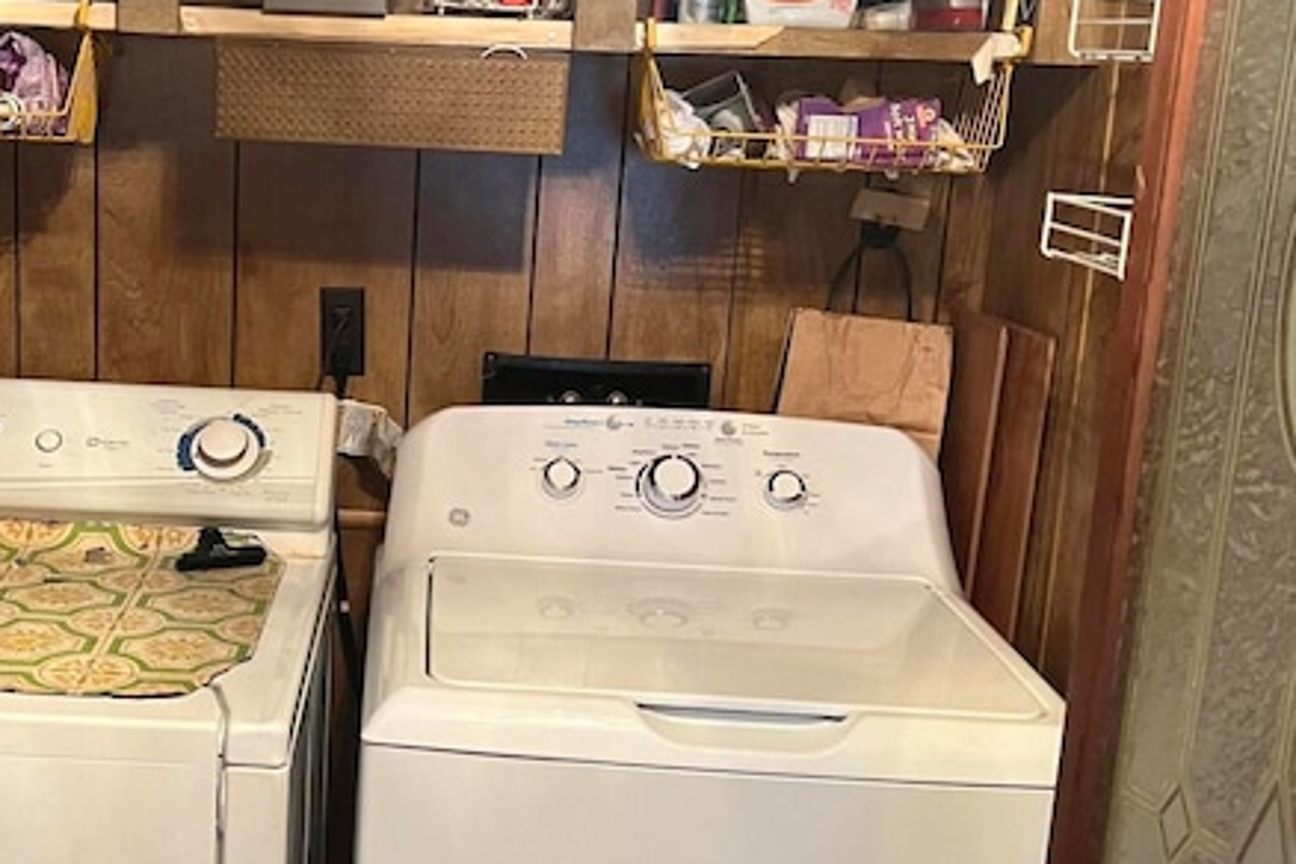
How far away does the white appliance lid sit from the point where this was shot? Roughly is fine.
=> roughly 2.3 metres
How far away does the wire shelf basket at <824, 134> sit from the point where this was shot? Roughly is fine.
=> roughly 2.5 metres
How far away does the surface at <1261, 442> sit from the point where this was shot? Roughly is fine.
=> roughly 1.5 metres
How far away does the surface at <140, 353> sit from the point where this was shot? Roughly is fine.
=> roughly 2.8 metres
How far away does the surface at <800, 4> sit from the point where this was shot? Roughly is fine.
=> roughly 2.4 metres
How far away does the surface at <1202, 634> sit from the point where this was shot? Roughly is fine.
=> roughly 1.6 metres
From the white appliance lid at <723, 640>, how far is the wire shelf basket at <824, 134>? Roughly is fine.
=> roughly 0.6 metres
